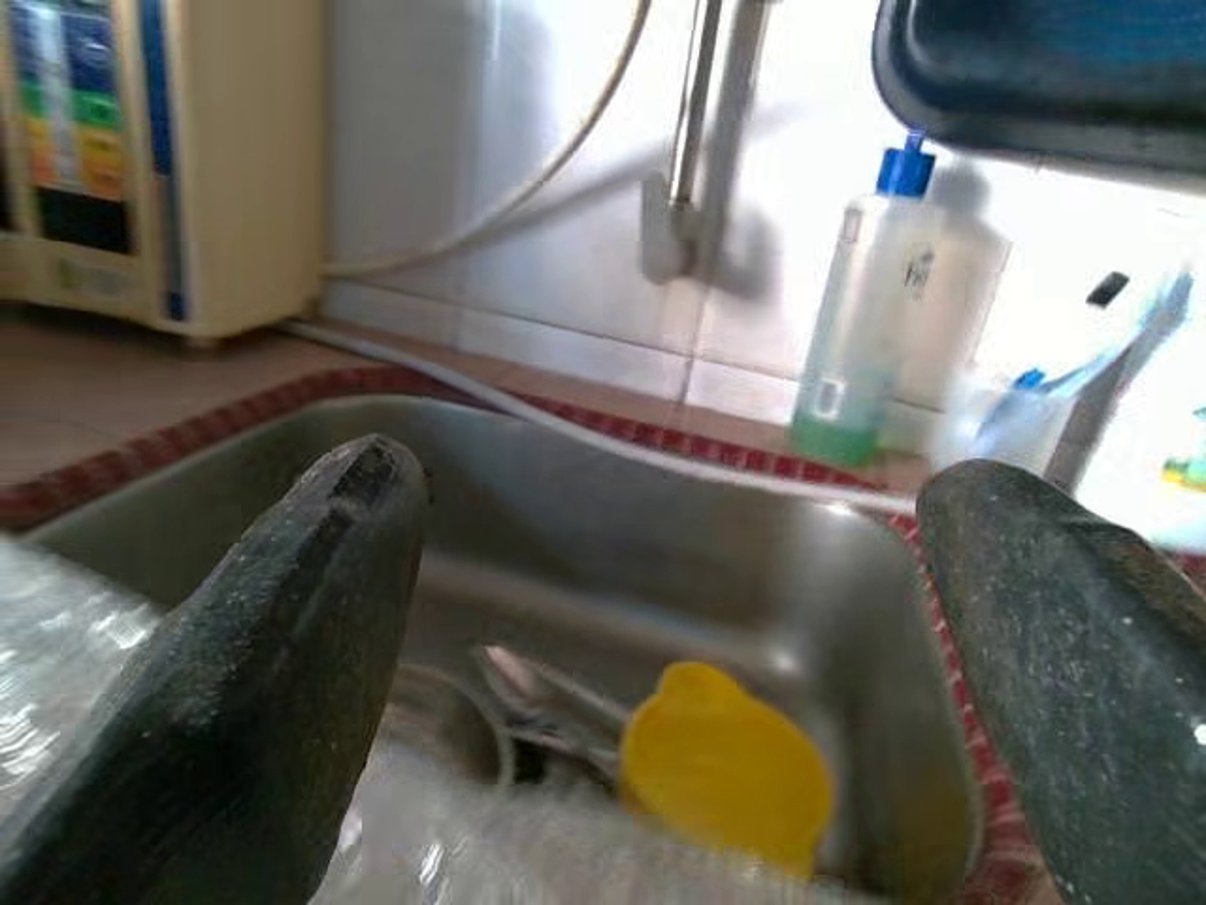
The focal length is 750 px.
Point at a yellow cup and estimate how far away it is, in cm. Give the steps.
Pixel: (713, 762)
Edge pixels: (626, 729), (831, 797)
Size in the image = sqrt((831 - 626)**2 + (797 - 729)**2) = 216 px
True size ~ 11.6 cm
Depth = focal length * true size / size in the image = 750 * 11.6 / 216 = 40.3 cm
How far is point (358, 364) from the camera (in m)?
0.553
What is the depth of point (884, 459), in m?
0.538
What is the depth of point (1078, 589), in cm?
7.1
